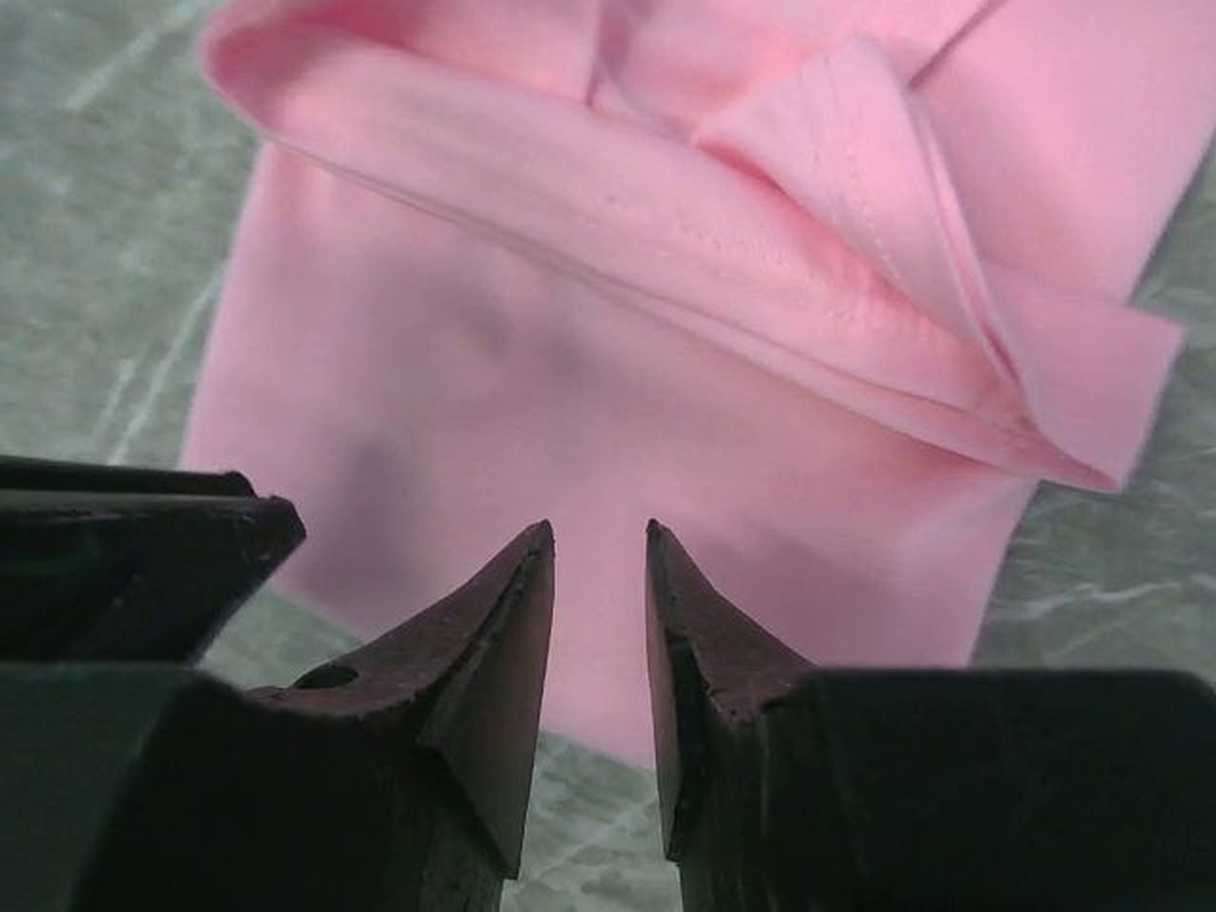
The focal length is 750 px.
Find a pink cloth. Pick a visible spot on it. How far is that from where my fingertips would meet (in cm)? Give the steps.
Where the fingertips would meet: pixel (595, 545), depth ≈ 14.9 cm
Pink cloth: pixel (766, 276), depth ≈ 16.5 cm
Ahead = object depth − fingertip depth = 16.5 − 14.9 = 1.6 cm
Right of the fingertips ≈ 3.7 cm
Down from the fingertips ≈ -5.7 cm
Total distance = √(ahead² + right² + down²) = √(1.6² + 3.7² + (-5.7)²) = 7.0 cm
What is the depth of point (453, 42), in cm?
18.3
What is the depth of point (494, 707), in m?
0.092
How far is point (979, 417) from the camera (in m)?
0.157
